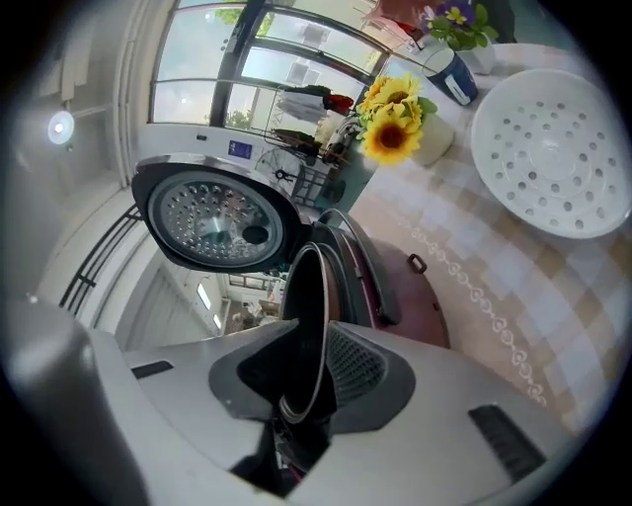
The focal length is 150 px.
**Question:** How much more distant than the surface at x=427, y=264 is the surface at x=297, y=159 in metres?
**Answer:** Roughly 2.34 meters.

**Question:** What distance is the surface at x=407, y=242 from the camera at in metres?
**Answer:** Roughly 0.26 meters.

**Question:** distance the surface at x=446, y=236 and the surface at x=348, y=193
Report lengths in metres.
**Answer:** Roughly 2.14 meters.

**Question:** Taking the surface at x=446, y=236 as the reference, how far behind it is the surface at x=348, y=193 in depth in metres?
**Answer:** Roughly 1.95 meters.

